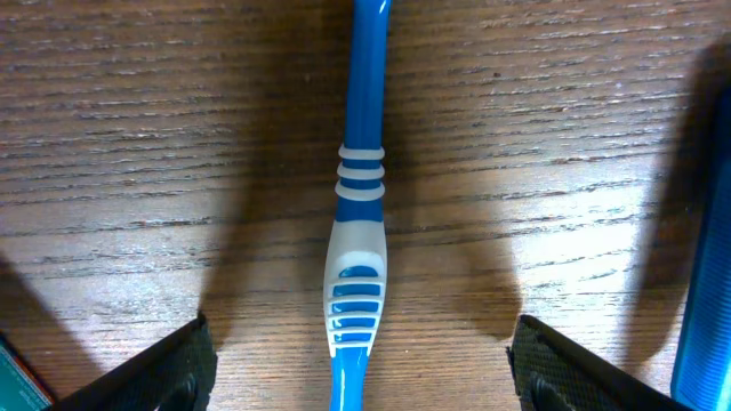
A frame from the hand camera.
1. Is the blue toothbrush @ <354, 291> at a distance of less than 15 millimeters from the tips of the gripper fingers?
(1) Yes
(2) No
2
